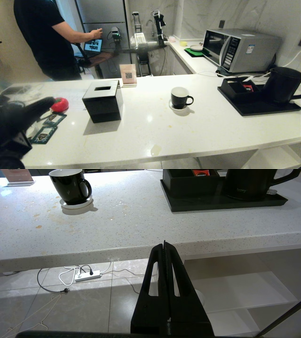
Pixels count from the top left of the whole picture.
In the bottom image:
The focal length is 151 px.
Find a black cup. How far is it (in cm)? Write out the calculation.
Pixel: (68, 185)
Endpoints: (58, 193), (87, 180)
Apparent size = √((87 - 58)² + (193 - 180)²) = 32 px
Real size ≈ 9.5 cm
Depth = focal length × real size / apparent size = 151 × 9.5 / 32 = 44.8 cm
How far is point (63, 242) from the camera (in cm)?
34.7
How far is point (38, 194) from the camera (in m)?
0.559
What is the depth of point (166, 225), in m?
0.384
